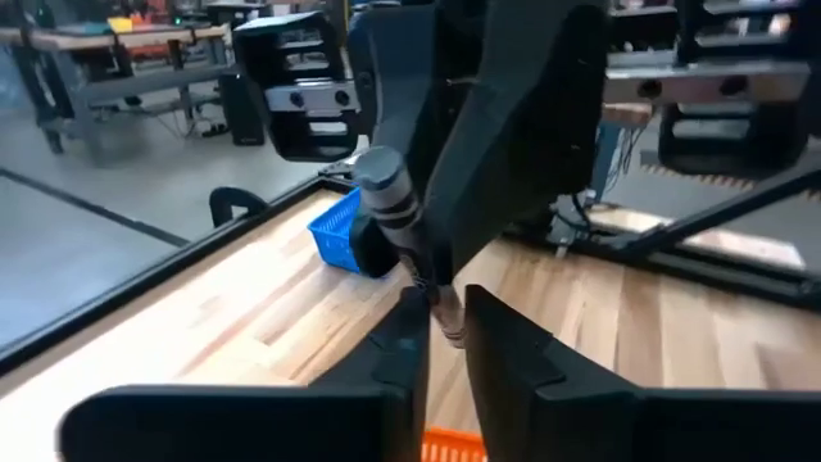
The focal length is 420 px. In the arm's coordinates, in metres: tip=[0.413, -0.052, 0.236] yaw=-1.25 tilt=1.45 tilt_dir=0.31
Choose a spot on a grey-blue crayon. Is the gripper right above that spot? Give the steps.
Grey-blue crayon: at (389, 196)
Spot straight below the gripper: (451, 306)
Gap right in the image ~ -0.017 m
Gap up in the image ~ -0.023 m, ignoring height (the point only appears above the landing spot because of the viewpoint)
Image right, in the arm's axes = (cos(yaw), sin(yaw)) = (cos(-1.25), sin(-1.25)) = (0.315, -0.949)
Image up, in the arm's axes = (-sin(yaw), cos(yaw)) = (0.949, 0.315)
Move = gap right * image right + gap up * image up = -0.017 * (0.315, -0.949) + (-0.023) * (0.949, 0.315) = (-0.027, 0.009) m
Goal = tip + move = (0.413, -0.052) + (-0.027, 0.009) = (0.386, -0.043) m
Distance to move = sqrt((-0.027)**2 + 0.009**2) = 0.028 m
Lined up (within 0.02 m)? 0.028 >= 0.02, so no
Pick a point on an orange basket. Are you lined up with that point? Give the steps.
Orange basket: at (449, 443)
Spot straight below the gripper: (451, 306)
Gap right in the image ~ 0.025 m
Gap up in the image ~ 0.096 m, ignoring height (the point only appears below the landing spot because of the viewpoint)
Image right, in the arm's axes = (cos(yaw), sin(yaw)) = (cos(-1.25), sin(-1.25)) = (0.315, -0.949)
Image up, in the arm's axes = (-sin(yaw), cos(yaw)) = (0.949, 0.315)
Move = gap right * image right + gap up * image up = 0.025 * (0.315, -0.949) + 0.096 * (0.949, 0.315) = (0.099, 0.007) m
Goal = tip + move = (0.413, -0.052) + (0.099, 0.007) = (0.512, -0.045) m
Distance to move = sqrt(0.099**2 + 0.007**2) = 0.099 m
Lined up (within 0.02 m)? 0.099 >= 0.02, so no
